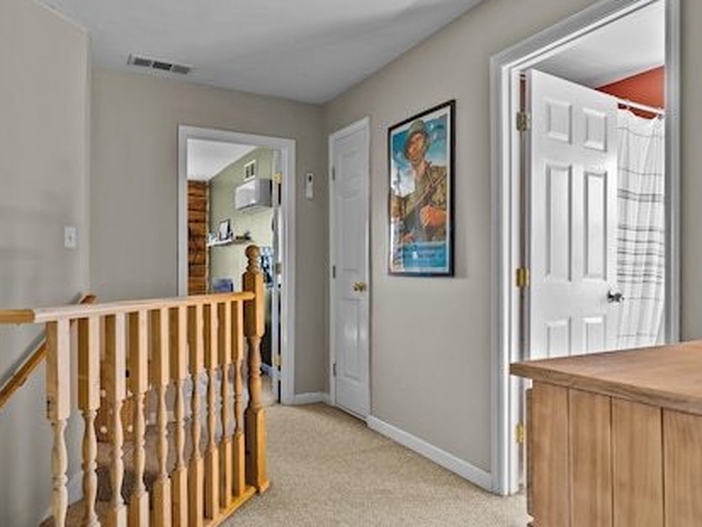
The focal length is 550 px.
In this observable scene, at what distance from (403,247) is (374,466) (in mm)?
1279

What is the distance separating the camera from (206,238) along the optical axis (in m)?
8.00

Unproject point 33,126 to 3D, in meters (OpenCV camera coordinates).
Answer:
(-1.51, -0.65, 2.61)

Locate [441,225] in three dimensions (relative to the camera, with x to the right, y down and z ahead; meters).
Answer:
(0.50, -0.21, 3.02)

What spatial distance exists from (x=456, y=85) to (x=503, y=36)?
402 millimetres

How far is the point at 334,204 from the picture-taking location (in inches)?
167

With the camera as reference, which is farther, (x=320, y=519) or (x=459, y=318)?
(x=459, y=318)

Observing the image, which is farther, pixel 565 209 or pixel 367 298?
pixel 367 298

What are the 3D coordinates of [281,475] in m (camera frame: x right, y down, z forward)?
(-0.37, 1.12, 2.91)

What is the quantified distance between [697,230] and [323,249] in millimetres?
2969

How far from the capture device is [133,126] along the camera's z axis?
3642 millimetres

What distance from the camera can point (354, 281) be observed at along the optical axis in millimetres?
3982

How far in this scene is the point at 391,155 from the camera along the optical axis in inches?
137

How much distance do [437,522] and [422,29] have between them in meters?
2.49

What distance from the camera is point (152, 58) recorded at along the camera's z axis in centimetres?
340

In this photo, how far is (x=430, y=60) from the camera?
3117 mm

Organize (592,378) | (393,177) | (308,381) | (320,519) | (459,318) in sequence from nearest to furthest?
(592,378) → (320,519) → (459,318) → (393,177) → (308,381)

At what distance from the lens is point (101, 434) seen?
2.68m

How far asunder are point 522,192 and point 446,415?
126 cm

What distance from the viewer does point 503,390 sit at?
259cm

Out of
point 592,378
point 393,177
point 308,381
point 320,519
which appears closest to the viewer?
point 592,378

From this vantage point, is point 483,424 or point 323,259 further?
point 323,259

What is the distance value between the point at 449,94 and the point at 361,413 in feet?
7.28
